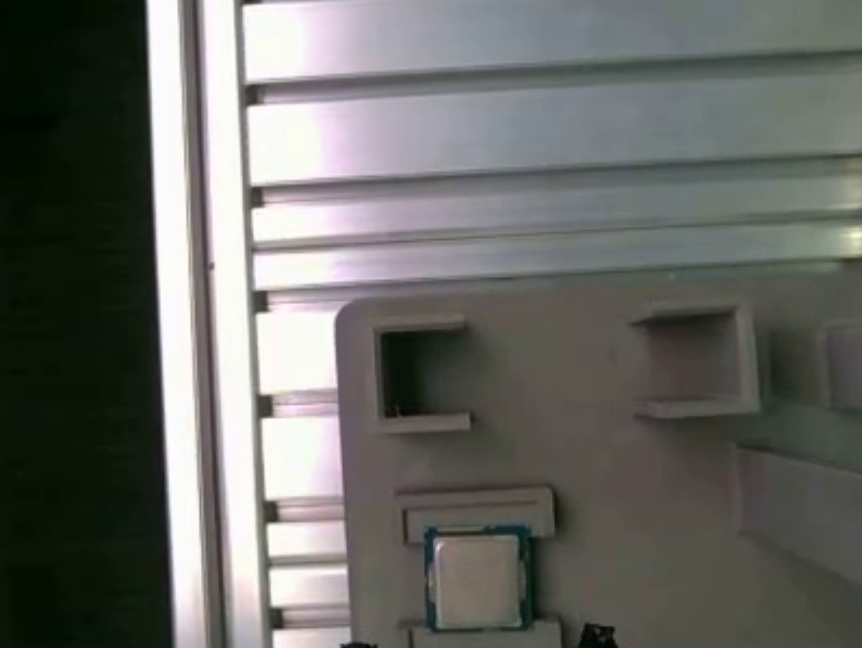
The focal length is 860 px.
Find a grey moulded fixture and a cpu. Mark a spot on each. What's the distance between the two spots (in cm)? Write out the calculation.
Grey moulded fixture: at (661, 508), depth: about 31.6 cm
Cpu: at (475, 577), depth: about 30.3 cm
Offset across the image: about 7.3 cm
Depth offset = 31.6 - 30.3 = 1.3 cm
Total distance = sqrt(offset across the image^2 + depth offset^2) = sqrt(7.3^2 + 1.3^2) = 7.4 cm
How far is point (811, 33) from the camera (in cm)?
32.7
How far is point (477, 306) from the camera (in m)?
0.32
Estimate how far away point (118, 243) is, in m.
1.21
